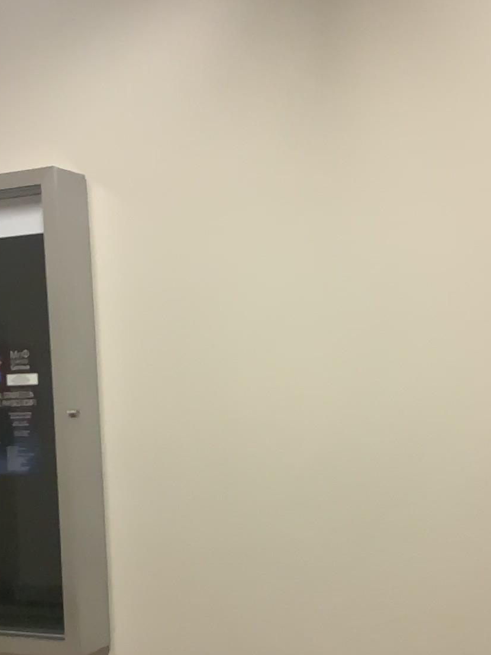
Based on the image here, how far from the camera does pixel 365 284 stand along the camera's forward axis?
8.59 feet

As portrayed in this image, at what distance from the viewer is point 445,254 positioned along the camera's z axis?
252 cm

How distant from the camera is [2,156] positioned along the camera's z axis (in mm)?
3192

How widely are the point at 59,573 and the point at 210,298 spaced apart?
3.24 feet

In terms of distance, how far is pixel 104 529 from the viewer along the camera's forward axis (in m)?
2.98

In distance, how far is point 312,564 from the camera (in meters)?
2.67

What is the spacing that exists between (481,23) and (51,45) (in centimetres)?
138

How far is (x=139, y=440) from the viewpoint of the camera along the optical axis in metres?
2.94

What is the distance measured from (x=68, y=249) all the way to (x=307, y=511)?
1.06m

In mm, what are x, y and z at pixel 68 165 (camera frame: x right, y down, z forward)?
(-556, -509, 3056)

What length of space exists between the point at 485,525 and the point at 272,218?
3.43 feet

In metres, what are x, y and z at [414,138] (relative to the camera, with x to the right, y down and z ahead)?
(0.46, -0.51, 2.56)

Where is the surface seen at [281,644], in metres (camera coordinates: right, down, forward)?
(0.10, 0.92, 2.71)

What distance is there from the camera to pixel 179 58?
289cm

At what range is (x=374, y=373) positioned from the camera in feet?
8.52

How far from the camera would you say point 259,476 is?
2.75 meters
